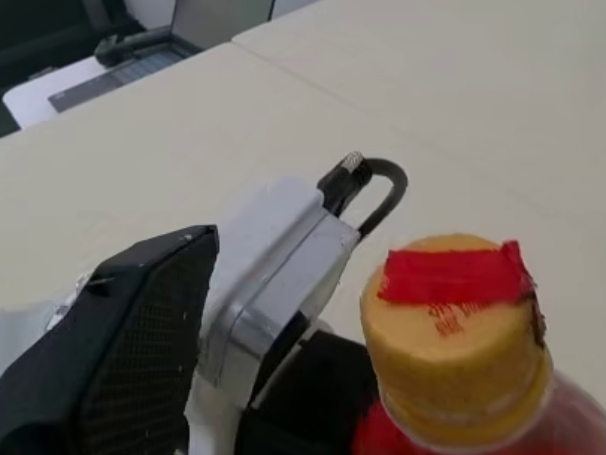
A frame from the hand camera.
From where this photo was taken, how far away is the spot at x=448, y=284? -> About 9.7 centimetres
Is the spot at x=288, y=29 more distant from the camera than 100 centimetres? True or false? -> False
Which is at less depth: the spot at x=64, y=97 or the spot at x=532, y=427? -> The spot at x=532, y=427
